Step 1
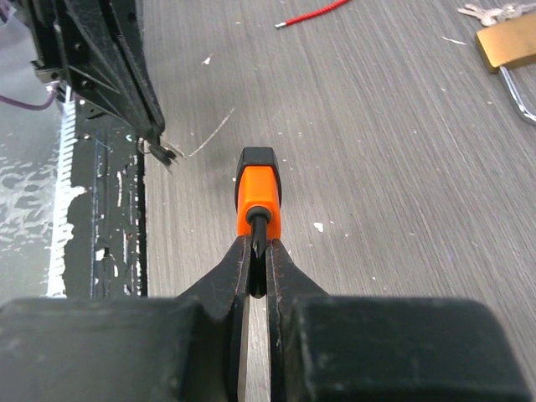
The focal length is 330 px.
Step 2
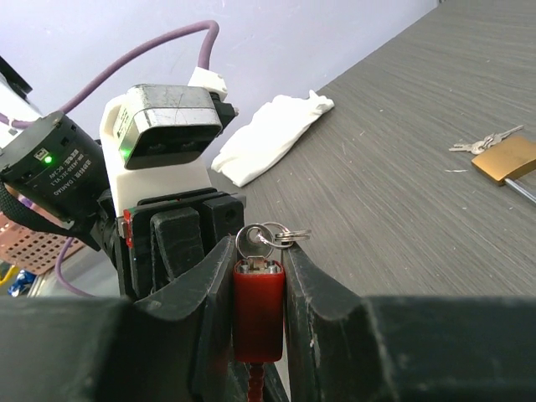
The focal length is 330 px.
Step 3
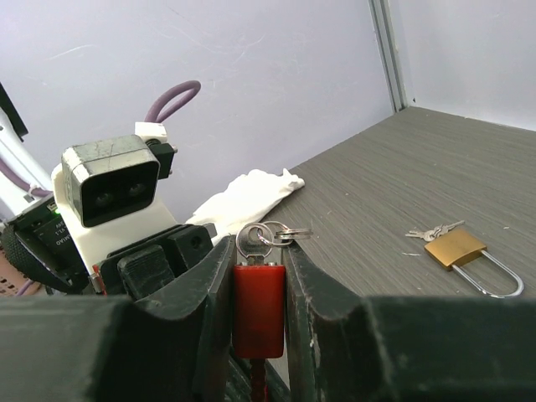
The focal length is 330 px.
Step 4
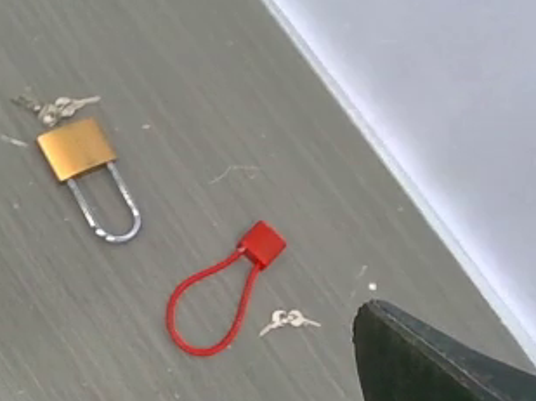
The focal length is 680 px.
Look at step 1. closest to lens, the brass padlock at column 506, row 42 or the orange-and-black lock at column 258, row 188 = orange-and-black lock
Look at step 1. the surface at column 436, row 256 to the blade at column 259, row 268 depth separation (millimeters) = 153
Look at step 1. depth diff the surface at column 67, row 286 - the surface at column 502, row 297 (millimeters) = 127
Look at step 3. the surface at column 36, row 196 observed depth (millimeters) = 301
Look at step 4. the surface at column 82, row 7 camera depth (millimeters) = 654
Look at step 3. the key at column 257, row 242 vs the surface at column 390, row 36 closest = key at column 257, row 242
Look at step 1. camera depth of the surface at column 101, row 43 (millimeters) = 221
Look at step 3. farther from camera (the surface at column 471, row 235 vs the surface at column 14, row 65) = surface at column 14, row 65
